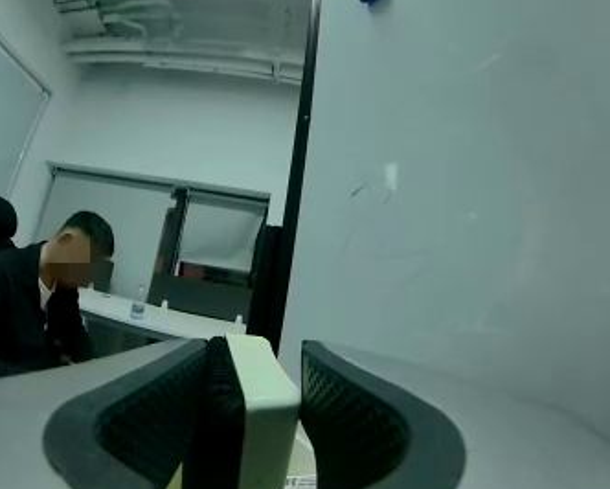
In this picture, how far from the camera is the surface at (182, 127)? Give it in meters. 2.103
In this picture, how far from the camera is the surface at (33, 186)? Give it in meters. 1.759
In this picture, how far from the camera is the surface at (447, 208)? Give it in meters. 0.147
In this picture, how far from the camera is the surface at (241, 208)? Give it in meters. 2.338
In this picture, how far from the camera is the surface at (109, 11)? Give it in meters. 1.597
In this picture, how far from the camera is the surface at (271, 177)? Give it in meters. 2.197
